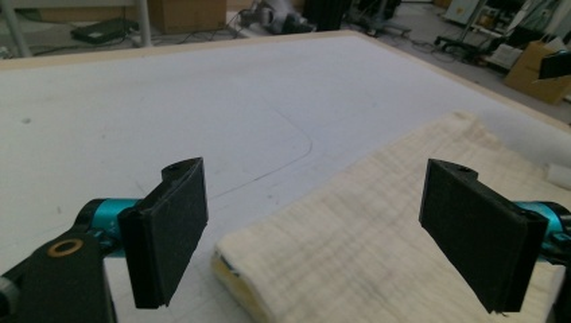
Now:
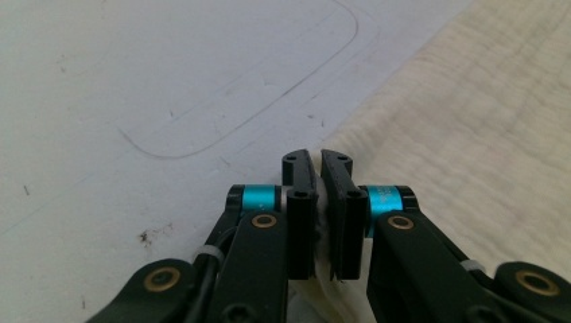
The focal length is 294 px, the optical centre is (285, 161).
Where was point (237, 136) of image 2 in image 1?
[218, 199]
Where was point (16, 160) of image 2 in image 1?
[56, 190]
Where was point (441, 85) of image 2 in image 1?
[355, 190]
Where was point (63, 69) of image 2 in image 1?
[102, 136]
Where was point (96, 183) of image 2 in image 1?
hidden
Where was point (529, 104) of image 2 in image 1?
[407, 210]
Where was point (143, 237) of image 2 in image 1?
hidden
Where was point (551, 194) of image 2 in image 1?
[412, 263]
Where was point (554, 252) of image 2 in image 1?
[408, 297]
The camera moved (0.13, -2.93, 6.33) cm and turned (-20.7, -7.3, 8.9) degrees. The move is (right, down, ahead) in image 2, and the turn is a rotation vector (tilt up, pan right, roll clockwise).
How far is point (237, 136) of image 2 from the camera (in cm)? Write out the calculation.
Match in image 1: (218, 199)
Lens distortion: small
With the camera's turn undone = (218, 199) rotated by (20.7, 7.3, -8.9) degrees = (254, 99)
Parallax in y = 99 - 136 = -37 px
Pixels from centre = 99 - 161 = -62 px
Depth = (focal length * move down - pixels from centre * move ahead) / parallax = (294 * (-2.93) - (-62) * 6.33) / (-37) = (-861.42 - (-392.46)) / (-37) = -468.96 / (-37) = 12.7 cm
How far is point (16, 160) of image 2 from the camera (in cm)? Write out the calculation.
Match in image 1: (56, 190)
Lens distortion: small
With the camera's turn undone = (56, 190) rotated by (20.7, 7.3, -8.9) degrees = (108, 115)
Parallax in x = 108 - 16 = 92 px
Pixels from centre = 108 - 285 = -177 px
Depth = (focal length * move right - pixels from centre * move ahead) / parallax = (294 * 0.13 - (-177) * 6.33) / 92 = (38.22 - (-1120.41)) / 92 = 1158.63 / 92 = 12.6 cm
